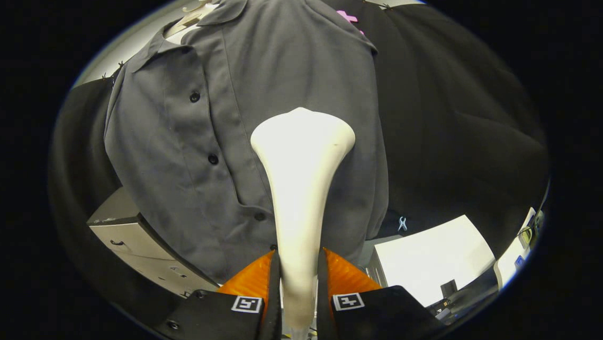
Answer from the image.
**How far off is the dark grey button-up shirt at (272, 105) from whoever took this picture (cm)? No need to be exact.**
19 centimetres

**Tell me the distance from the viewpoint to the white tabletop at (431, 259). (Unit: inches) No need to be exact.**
17 inches

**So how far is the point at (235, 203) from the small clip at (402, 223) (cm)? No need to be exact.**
135 centimetres

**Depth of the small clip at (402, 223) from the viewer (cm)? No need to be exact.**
115 centimetres

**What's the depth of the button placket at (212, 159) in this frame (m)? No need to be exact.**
0.21 metres

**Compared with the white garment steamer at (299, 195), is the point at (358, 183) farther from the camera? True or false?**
True

